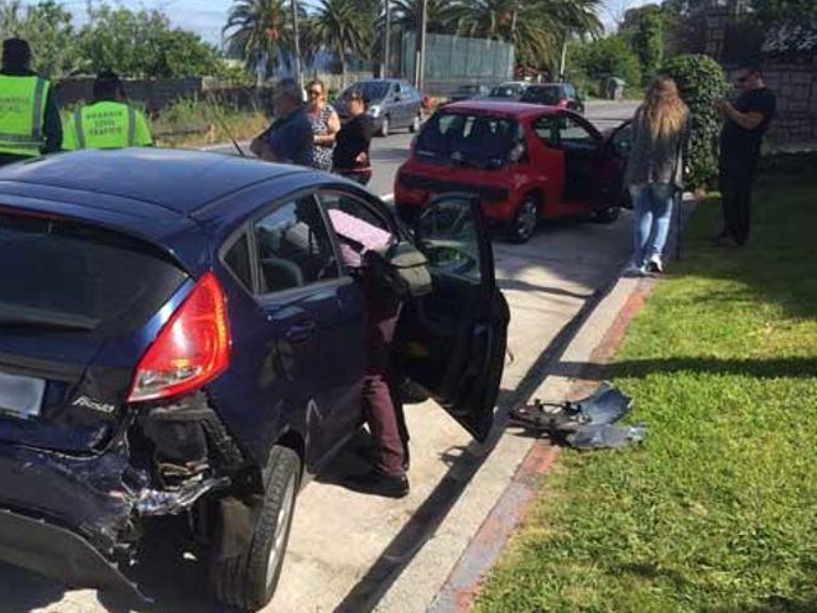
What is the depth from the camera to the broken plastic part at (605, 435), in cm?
502.7
